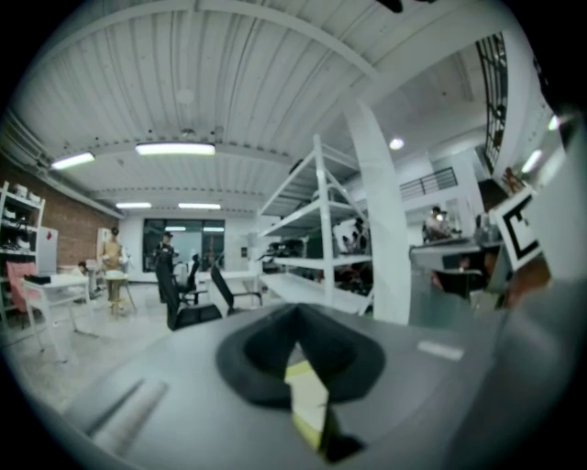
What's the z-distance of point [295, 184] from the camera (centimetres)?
Estimated at 148.9 centimetres.

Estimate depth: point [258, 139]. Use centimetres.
It's roughly 193.0 centimetres from the lens.

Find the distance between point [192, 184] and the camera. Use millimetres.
I'd estimate 2945 millimetres.

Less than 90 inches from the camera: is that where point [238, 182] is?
No

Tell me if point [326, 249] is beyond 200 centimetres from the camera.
No

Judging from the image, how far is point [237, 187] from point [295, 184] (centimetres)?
Best guess: 267.7 centimetres.

